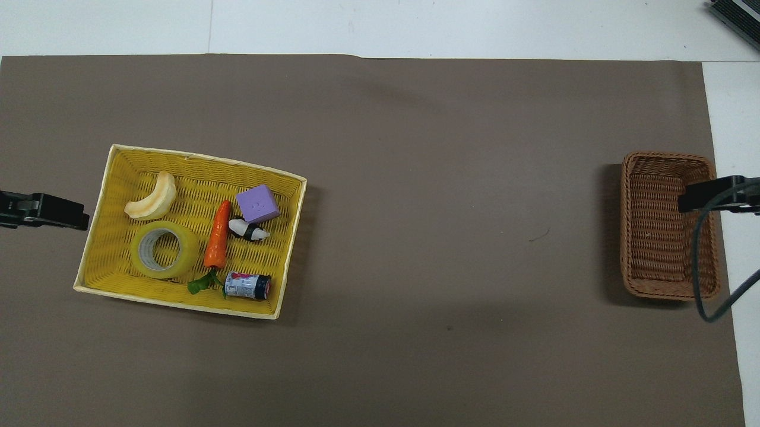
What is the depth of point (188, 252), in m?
0.81
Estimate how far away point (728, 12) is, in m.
0.93
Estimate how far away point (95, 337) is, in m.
0.83
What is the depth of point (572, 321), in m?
0.85
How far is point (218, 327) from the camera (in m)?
0.84
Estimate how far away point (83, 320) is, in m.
0.83
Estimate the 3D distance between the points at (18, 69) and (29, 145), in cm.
19.0
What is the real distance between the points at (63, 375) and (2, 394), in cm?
12.3
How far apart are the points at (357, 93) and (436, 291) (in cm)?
47.1
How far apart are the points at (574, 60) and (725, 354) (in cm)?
70.8
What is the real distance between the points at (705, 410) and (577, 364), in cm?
27.0
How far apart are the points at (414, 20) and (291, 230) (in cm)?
56.7
